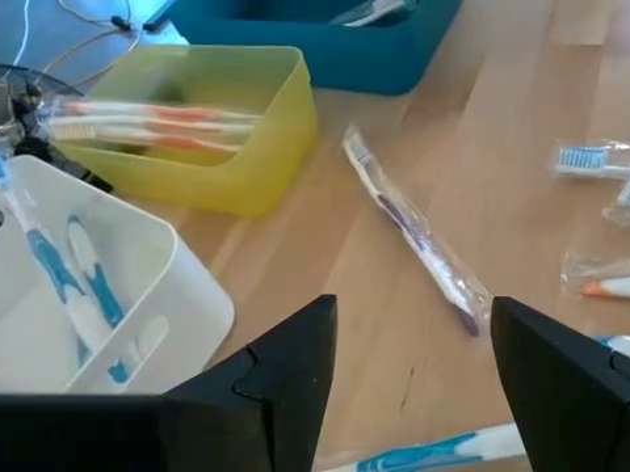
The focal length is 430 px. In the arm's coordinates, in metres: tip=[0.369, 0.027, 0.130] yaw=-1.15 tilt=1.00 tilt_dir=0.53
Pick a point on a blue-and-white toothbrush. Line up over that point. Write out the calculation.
Blue-and-white toothbrush: pixel (488, 445)
Spot straight below the gripper: (441, 432)
Error right in the image ≈ 0.022 m
Error up in the image ≈ -0.009 m
Image right, in the arm's axes = (cos(yaw), sin(yaw)) = (cos(-1.15), sin(-1.15)) = (0.408, -0.913)
Image up, in the arm's axes = (-sin(yaw), cos(yaw)) = (0.913, 0.408)
Move = error right × image right + error up × image up = 0.022 × (0.408, -0.913) + (-0.009) × (0.913, 0.408) = (0.001, -0.024) m
Target = tip + move = (0.369, 0.027) + (0.001, -0.024) = (0.370, 0.003) m
Length of the move = √(0.001² + (-0.024)²) = 0.024 m
Lined up before moving (within 0.02 m)? 0.024 ≥ 0.02, so no
